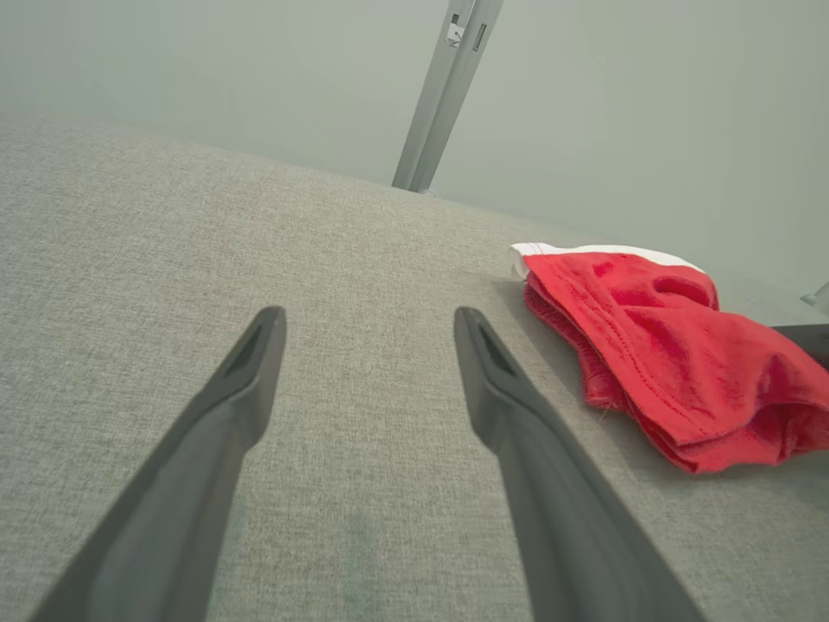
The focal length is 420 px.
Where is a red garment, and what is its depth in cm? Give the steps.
Position in the image: (730, 398)
Endpoints: (538, 254), (795, 454)
Apparent size = √((795 - 538)² + (454 - 254)²) = 326 px
Actual size ≈ 17.2 cm
Distance from the camera = focal length · actual size / apparent size = 420 · 17.2 / 326 = 22.2 cm
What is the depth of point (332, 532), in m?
0.145
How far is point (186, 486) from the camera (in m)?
0.065
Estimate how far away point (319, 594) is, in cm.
13.1
